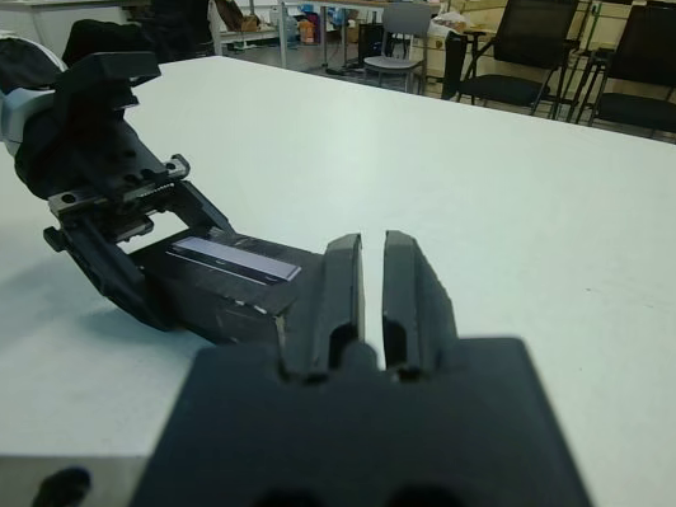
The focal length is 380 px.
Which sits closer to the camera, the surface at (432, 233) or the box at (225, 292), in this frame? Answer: the box at (225, 292)
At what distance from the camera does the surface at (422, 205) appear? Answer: 0.342 meters
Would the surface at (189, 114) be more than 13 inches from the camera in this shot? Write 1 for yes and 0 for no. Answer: 1
